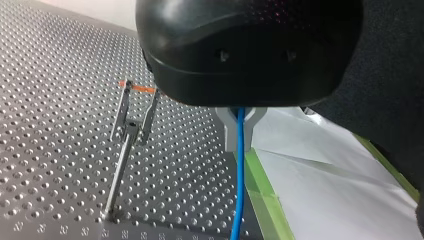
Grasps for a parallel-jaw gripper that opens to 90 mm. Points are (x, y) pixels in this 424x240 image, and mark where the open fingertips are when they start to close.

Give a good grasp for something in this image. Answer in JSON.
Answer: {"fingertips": [[111, 106], [160, 120]]}

